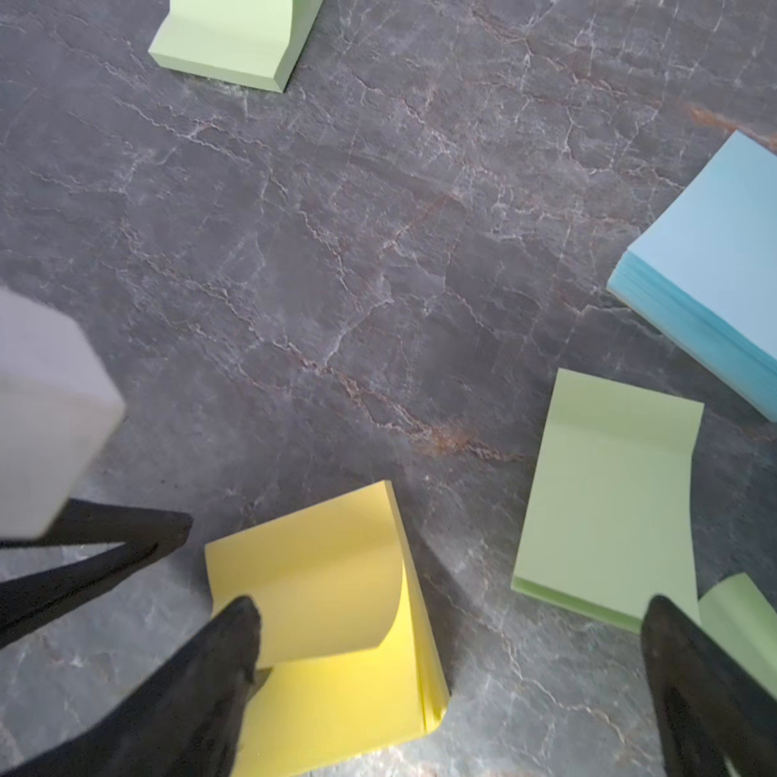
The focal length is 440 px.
I can touch the curled yellow page at [353, 694] with my fingertips by moving 33 mm left, 73 mm down and 27 mm forward.
Depth-wise, along the approach, the blue page at [759, 244] lies in front of the fingers by 104 mm.
The separation between the fingertips and the thin green page at [604, 554] measures 62 mm.
To face the blue page at [759, 244] head-on, the hand should translate 116 mm right and 57 mm up.
